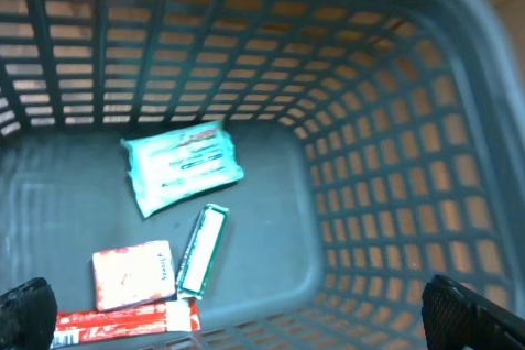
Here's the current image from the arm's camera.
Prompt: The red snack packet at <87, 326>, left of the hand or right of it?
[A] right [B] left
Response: B

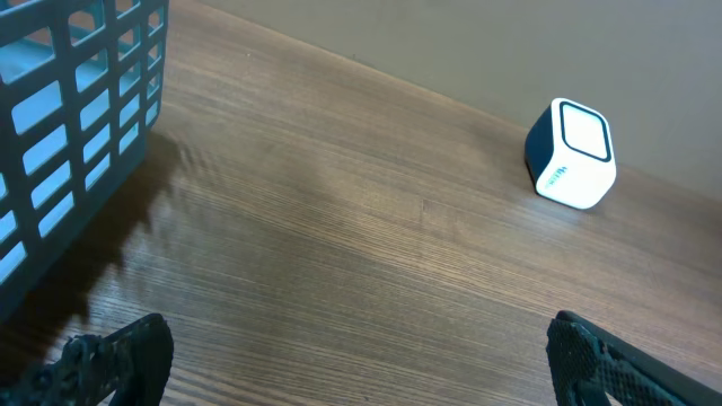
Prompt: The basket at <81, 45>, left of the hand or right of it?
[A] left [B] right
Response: A

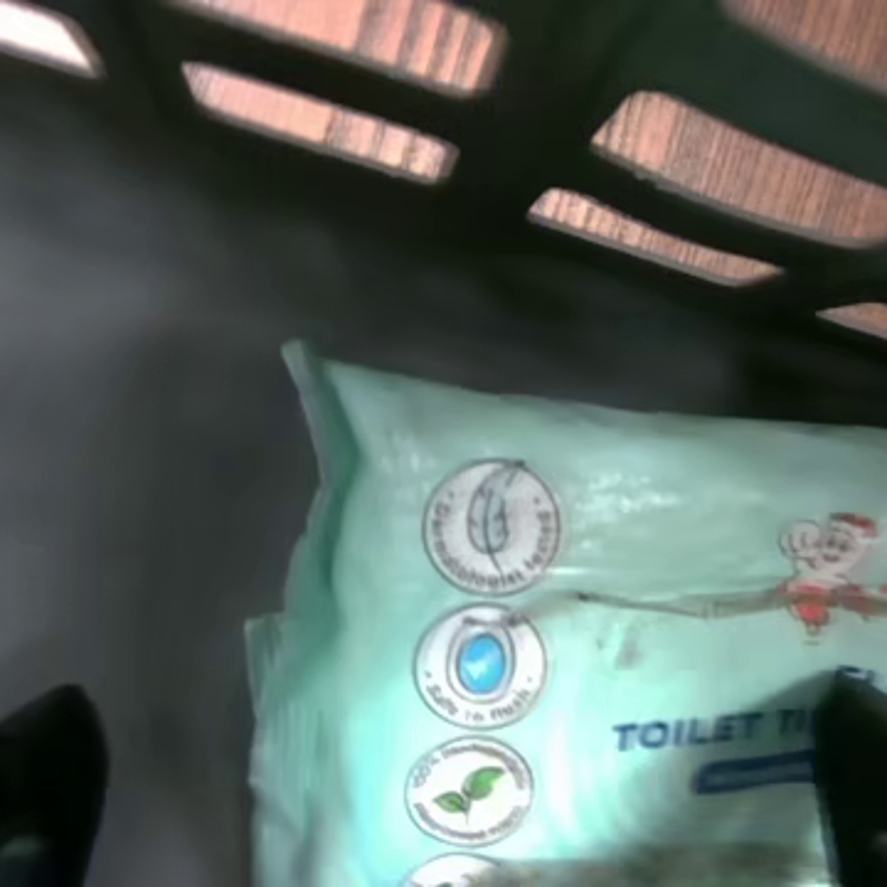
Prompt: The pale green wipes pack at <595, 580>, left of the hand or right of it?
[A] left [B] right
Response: B

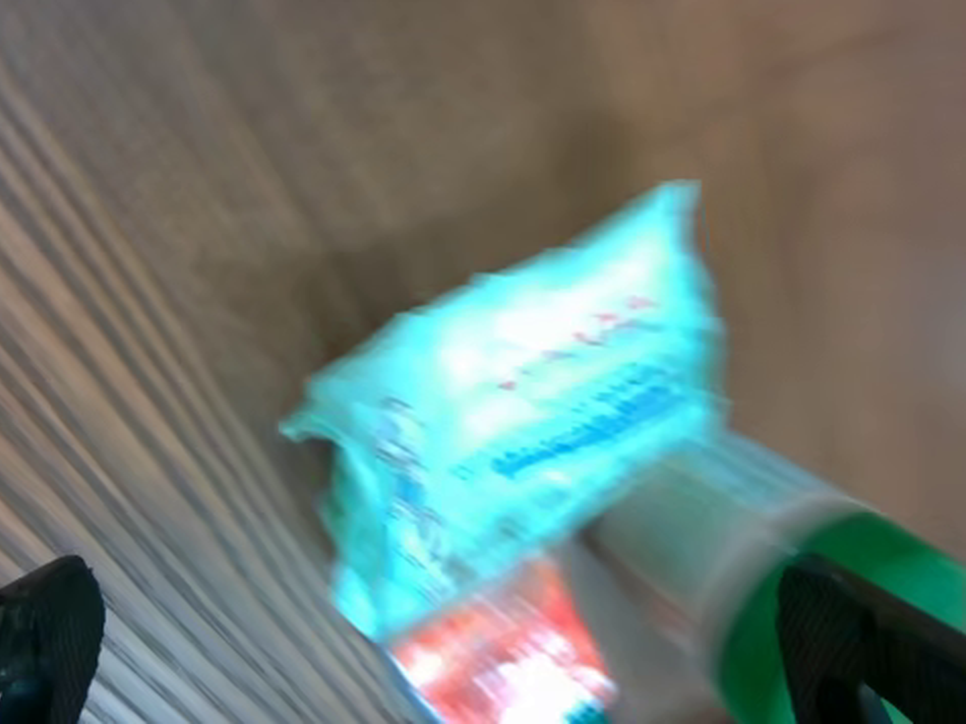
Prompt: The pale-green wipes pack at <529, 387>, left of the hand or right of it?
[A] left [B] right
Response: B

